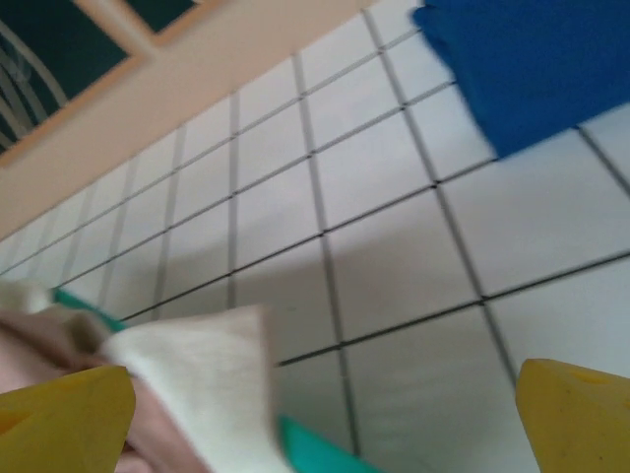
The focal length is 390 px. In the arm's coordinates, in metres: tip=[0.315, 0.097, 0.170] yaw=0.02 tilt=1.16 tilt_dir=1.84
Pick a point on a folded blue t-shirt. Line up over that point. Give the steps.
Folded blue t-shirt: pixel (532, 59)
Going straight down, the gripper lands at: (473, 456)
Offset right in the picture ≈ 0.109 m
Offset up in the picture ≈ 0.240 m
Picture right, in the arm's axes = (cos(yaw), sin(yaw)) = (cos(0.02), sin(0.02)) = (1.000, 0.020)
Picture up, in the arm's axes = (-sin(yaw), cos(yaw)) = (-0.020, 1.000)
Move = offset right × picture right + offset up × picture up = 0.109 × (1.000, 0.020) + 0.240 × (-0.020, 1.000) = (0.104, 0.242) m
Goal = tip + move = (0.315, 0.097) + (0.104, 0.242) = (0.419, 0.339) m
Distance to move = √(0.104² + 0.242²) = 0.263 m
Lined up before the move (within 0.02 m)? 0.263 ≥ 0.02, so no
